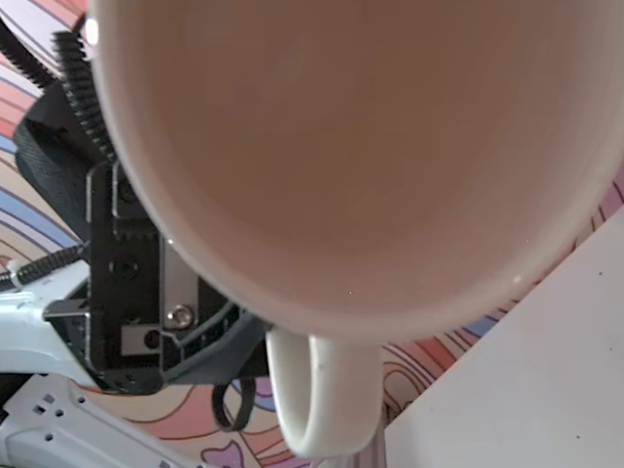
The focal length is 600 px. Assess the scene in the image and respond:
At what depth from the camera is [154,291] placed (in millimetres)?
216

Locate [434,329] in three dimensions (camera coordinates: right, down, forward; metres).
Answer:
(0.019, 0.014, 0.090)

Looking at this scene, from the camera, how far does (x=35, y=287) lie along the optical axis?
0.39m

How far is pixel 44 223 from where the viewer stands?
2.563ft

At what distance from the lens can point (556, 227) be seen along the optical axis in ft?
0.30

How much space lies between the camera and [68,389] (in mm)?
508

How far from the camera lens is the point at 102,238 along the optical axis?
0.685 ft

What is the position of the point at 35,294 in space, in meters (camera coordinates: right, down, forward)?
(-0.157, 0.034, 0.376)

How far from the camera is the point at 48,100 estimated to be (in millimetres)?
262

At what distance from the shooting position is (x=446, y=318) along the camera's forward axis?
9.0cm

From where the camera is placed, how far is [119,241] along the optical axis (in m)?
0.21
